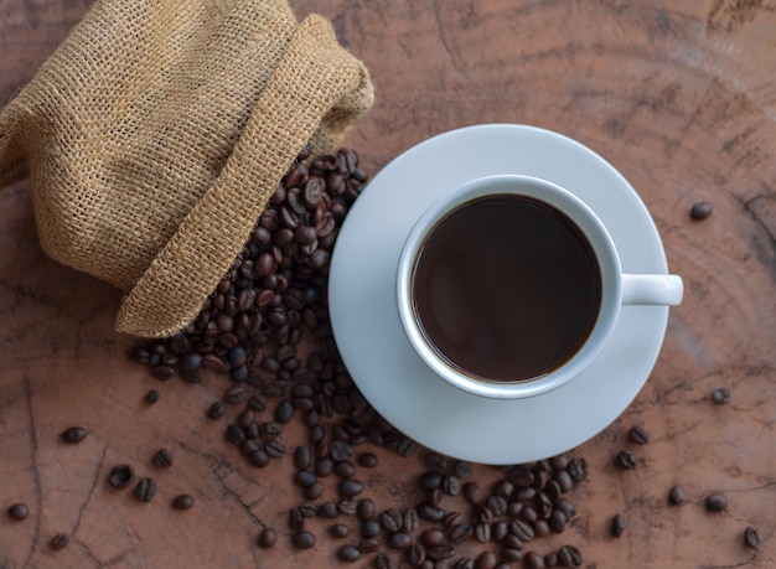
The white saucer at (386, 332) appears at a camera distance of 55.1 centimetres.
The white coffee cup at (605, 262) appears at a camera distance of 50.9 centimetres.
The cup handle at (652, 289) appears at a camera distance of 50.2 centimetres.
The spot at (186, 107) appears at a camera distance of 54.1 centimetres.
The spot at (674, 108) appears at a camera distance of 60.6 centimetres.
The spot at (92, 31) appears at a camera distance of 53.7 centimetres.
